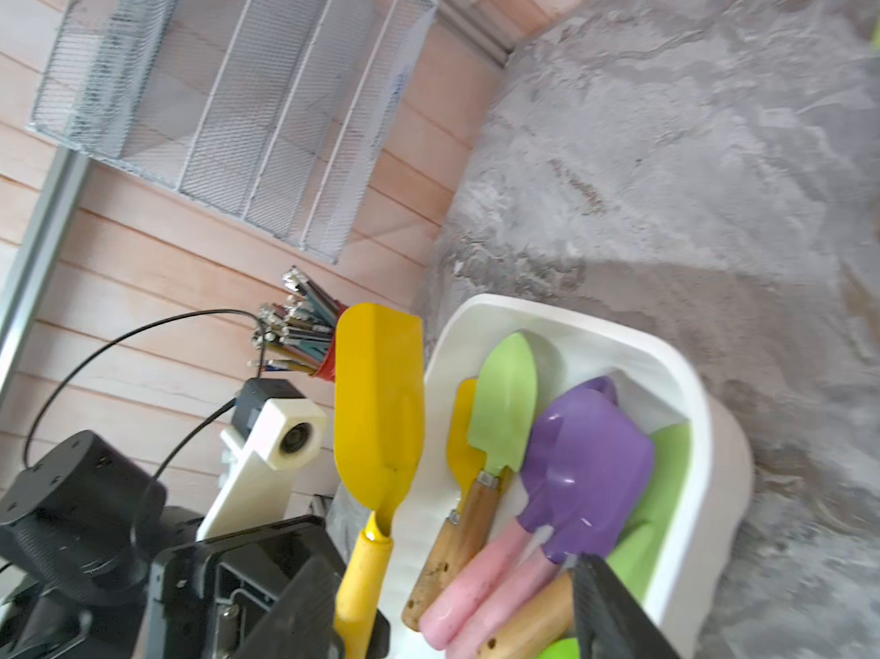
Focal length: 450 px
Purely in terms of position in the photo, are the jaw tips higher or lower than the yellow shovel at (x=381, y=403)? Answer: Lower.
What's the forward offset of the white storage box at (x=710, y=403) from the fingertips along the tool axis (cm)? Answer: 8.4cm.
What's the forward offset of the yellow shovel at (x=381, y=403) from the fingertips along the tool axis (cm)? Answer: 9.4cm.
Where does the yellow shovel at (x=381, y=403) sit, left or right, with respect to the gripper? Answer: Left.
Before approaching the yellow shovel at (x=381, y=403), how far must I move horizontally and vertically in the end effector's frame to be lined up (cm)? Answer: 3.4cm left; 2.4cm down.
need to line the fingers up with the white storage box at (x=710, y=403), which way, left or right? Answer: Right.
